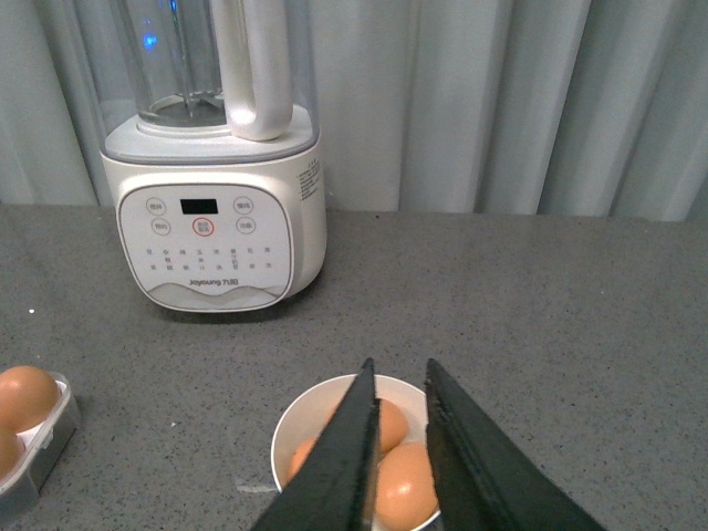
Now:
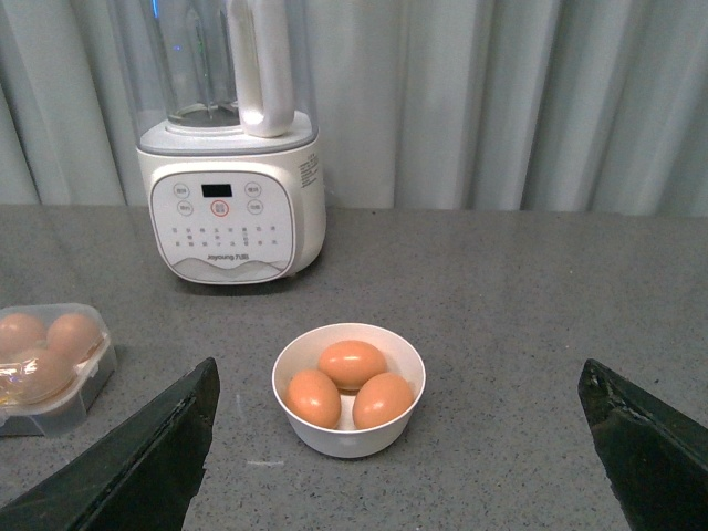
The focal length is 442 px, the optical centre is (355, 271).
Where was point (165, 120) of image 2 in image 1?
[135, 115]
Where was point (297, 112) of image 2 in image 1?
[295, 106]
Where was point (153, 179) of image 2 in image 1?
[121, 192]
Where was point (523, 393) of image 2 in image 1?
[568, 456]
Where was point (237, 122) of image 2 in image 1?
[223, 120]
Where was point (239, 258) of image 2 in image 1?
[227, 283]
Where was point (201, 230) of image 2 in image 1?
[182, 252]
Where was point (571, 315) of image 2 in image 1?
[610, 349]
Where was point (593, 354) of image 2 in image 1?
[641, 401]
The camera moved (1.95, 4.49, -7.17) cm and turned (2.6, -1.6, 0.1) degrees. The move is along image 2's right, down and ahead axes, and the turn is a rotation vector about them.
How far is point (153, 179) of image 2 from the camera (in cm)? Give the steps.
Match in image 1: (121, 192)
Lens distortion: small
Corrected for the turn = (121, 192) rotated by (-2.6, 1.6, -0.1) degrees = (138, 214)
Parallax in y = 214 − 179 = 35 px
Pixels from centre = 214 − 271 = -57 px
Depth = (focal length × move down − pixels from centre × move ahead) ÷ parallax = (442 × 4.49 − (-57) × (-7.17)) ÷ 35 = (1984.58 − 408.69) ÷ 35 = 1575.89 ÷ 35 = 45.0 cm
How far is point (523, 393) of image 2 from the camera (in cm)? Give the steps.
Match in image 1: (568, 456)
Lens distortion: small
Corrected for the turn = (568, 456) rotated by (-2.6, 1.6, -0.1) degrees = (588, 482)
Parallax in y = 482 − 393 = 89 px
Pixels from centre = 482 − 271 = 211 px
Depth = (focal length × move down − pixels from centre × move ahead) ÷ parallax = (442 × 4.49 − 211 × (-7.17)) ÷ 89 = (1984.58 − (-1512.87)) ÷ 89 = 3497.45 ÷ 89 = 39.3 cm
